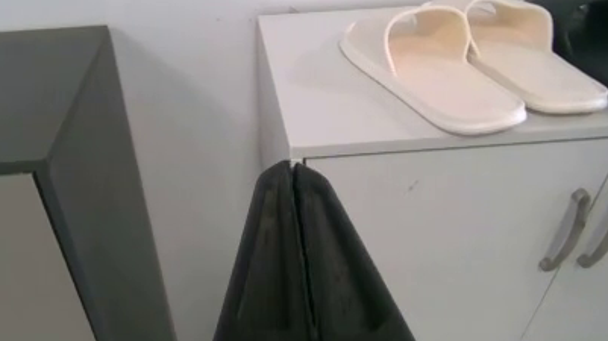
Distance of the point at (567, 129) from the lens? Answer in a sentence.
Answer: The point at (567, 129) has a depth from the camera of 31.0 centimetres.
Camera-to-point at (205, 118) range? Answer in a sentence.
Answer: From the viewpoint of this photo, the point at (205, 118) is 50.8 centimetres away.
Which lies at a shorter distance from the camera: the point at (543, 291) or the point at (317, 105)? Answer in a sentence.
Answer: Of the point at (317, 105) and the point at (543, 291), the one nearer the lens is the point at (317, 105).
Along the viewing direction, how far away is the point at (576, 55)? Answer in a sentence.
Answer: Looking through the camera, the point at (576, 55) is about 35.9 centimetres away.
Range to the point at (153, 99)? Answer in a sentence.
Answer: Relative to the camera, the point at (153, 99) sits at a depth of 48.4 centimetres.
